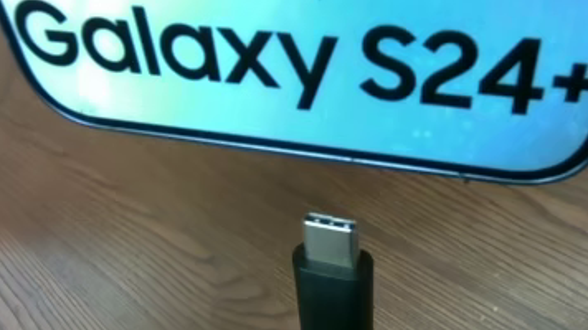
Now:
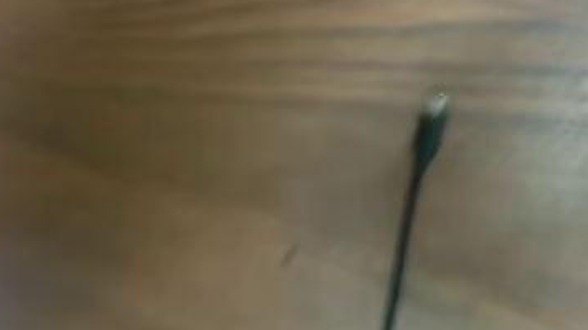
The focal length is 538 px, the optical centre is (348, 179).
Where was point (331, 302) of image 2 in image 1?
[498, 212]
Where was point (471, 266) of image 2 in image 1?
out of view
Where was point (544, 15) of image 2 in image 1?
out of view
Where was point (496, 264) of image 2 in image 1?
out of view
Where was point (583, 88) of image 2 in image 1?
out of view
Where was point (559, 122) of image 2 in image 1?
out of view
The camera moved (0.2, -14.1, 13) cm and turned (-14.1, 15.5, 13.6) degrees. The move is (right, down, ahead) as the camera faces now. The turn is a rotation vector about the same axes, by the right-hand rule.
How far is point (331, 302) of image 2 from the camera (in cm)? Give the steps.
In image 1: (498, 212)
Lens distortion: small
Without the rotation = (498, 212) rotated by (14.1, -15.5, -13.6) degrees = (339, 61)
Shift in y = 61 − 302 = -241 px
Pixels from centre = 61 − 179 = -118 px
Depth = (focal length × move down − pixels from centre × move ahead) / shift = (538 × (-14.1) − (-118) × 13) / (-241) = (-7585.8 − (-1534)) / (-241) = -6051.8 / (-241) = 25.1 cm
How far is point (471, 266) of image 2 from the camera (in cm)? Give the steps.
In image 1: out of view, so can't triangulate
Estimated depth ≈ 23.4 cm
